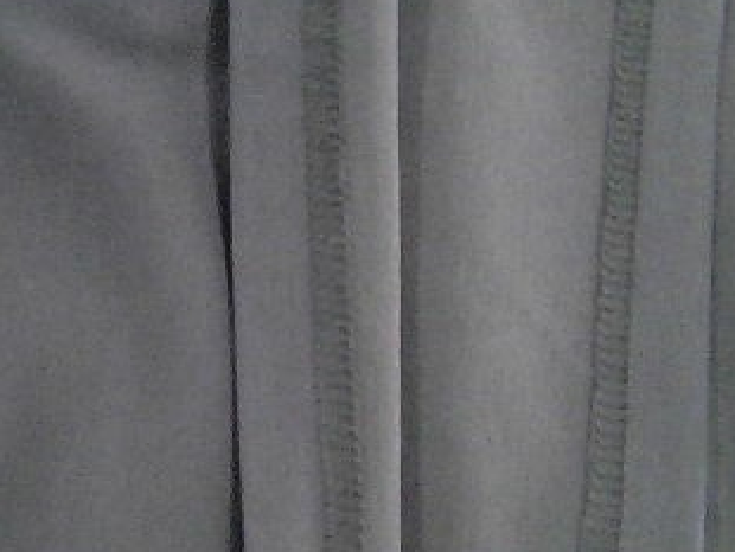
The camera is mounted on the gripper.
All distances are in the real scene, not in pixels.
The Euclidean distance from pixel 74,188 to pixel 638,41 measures 11 centimetres.
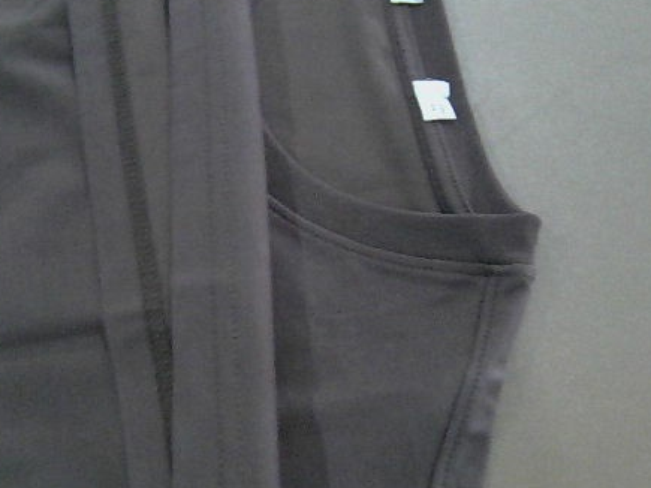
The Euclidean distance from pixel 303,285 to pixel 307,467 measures 6 centimetres.
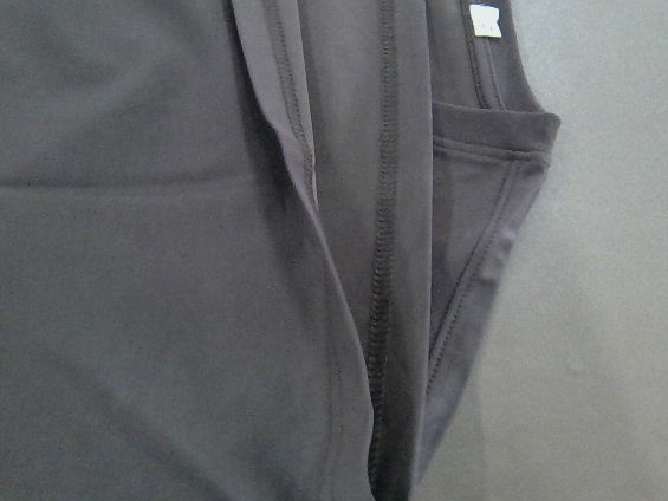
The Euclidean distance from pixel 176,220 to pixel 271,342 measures 6 centimetres.
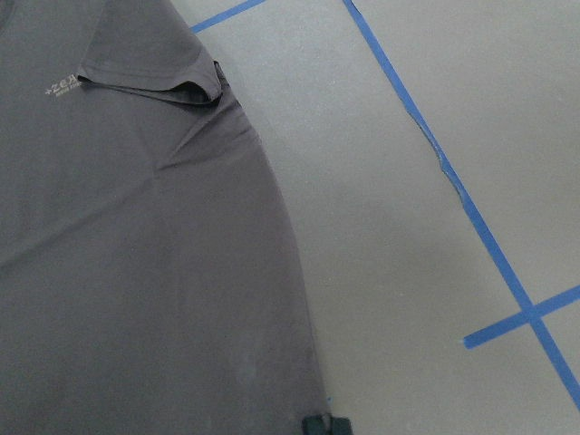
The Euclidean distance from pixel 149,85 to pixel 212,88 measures 6 centimetres.
